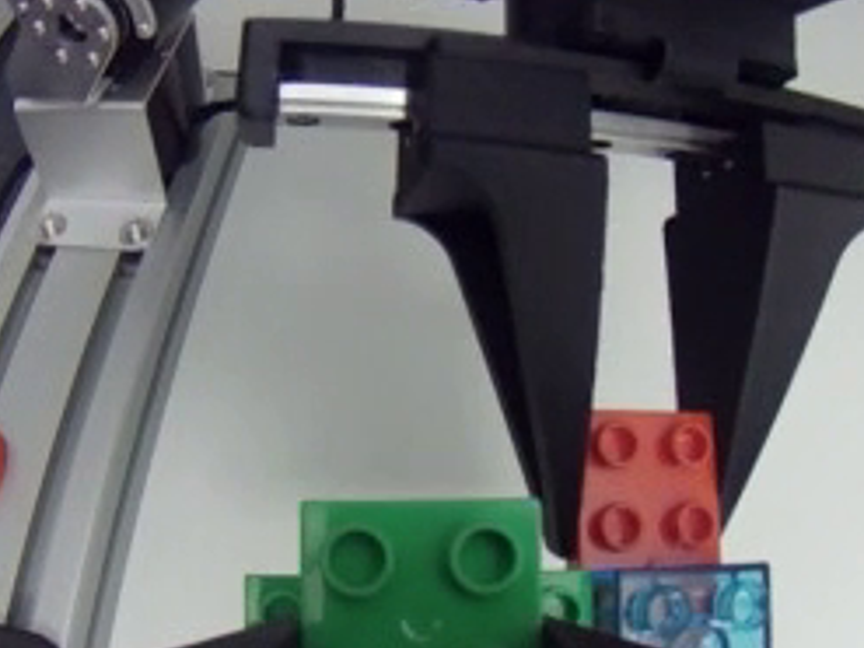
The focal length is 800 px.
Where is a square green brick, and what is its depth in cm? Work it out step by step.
Position in the image: (421, 586)
Endpoints: (302, 618), (540, 618)
Size in pixels = 540 - 302 = 238 px
Physical size: about 3.1 cm
Depth = focal length * physical size / size in pixels = 800 * 3.1 / 238 = 10.4 cm
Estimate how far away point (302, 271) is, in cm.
35.0
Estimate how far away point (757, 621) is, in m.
0.133
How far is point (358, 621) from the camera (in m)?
0.101
